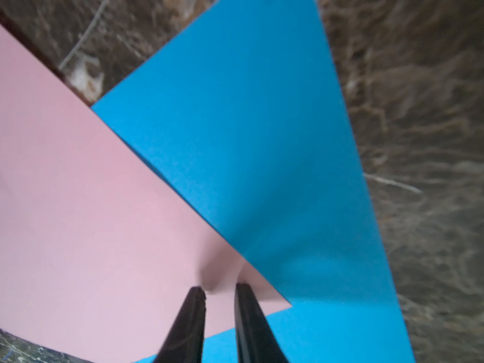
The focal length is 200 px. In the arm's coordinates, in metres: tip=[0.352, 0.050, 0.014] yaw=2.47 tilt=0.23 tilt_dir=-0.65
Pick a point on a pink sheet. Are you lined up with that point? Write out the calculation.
Pink sheet: pixel (70, 247)
Going straight down, the gripper lands at: (220, 293)
Offset right in the image ≈ -0.072 m
Offset up in the image ≈ 0.017 m
Image right, in the arm's axes = (cos(yaw), sin(yaw)) = (cos(2.47), sin(2.47)) = (-0.783, 0.622)
Image up, in the arm's axes = (-sin(yaw), cos(yaw)) = (-0.622, -0.783)
Move = offset right × image right + offset up × image up = -0.072 × (-0.783, 0.622) + 0.017 × (-0.622, -0.783) = (0.046, -0.058) m
Goal = tip + move = (0.352, 0.050) + (0.046, -0.058) = (0.398, -0.008) m
Distance to move = √(0.046² + (-0.058)²) = 0.074 m
Lined up (within 0.02 m)? 0.074 ≥ 0.02, so no
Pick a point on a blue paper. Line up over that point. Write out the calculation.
Blue paper: pixel (229, 111)
Going straight down, the gripper lands at: (220, 293)
Offset right in the image ≈ 0.002 m
Offset up in the image ≈ 0.078 m
Image right, in the arm's axes = (cos(yaw), sin(yaw)) = (cos(2.47), sin(2.47)) = (-0.783, 0.622)
Image up, in the arm's axes = (-sin(yaw), cos(yaw)) = (-0.622, -0.783)
Move = offset right × image right + offset up × image up = 0.002 × (-0.783, 0.622) + 0.078 × (-0.622, -0.783) = (-0.050, -0.060) m
Goal = tip + move = (0.352, 0.050) + (-0.050, -0.060) = (0.302, -0.010) m
Distance to move = √((-0.050)² + (-0.060)²) = 0.078 m
Lined up before moving (within 0.02 m)? 0.078 ≥ 0.02, so no
